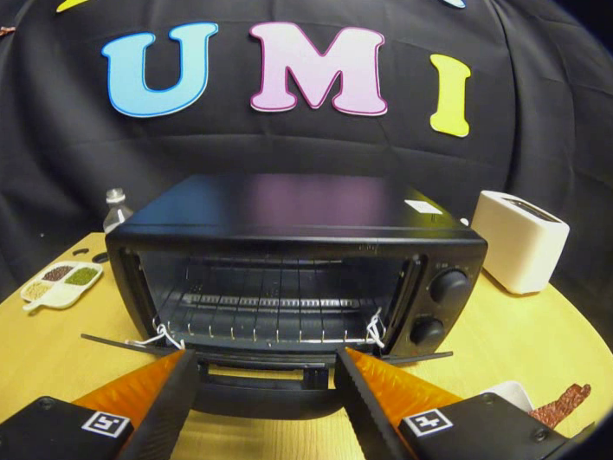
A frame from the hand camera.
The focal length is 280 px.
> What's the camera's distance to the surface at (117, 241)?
about 19.3 centimetres
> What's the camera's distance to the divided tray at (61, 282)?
about 36.4 centimetres
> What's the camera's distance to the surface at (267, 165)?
about 68.8 centimetres
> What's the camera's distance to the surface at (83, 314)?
about 31.8 centimetres
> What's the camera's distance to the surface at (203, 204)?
about 26.0 centimetres
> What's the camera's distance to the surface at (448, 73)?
about 65.2 centimetres
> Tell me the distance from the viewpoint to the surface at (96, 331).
about 29.1 centimetres
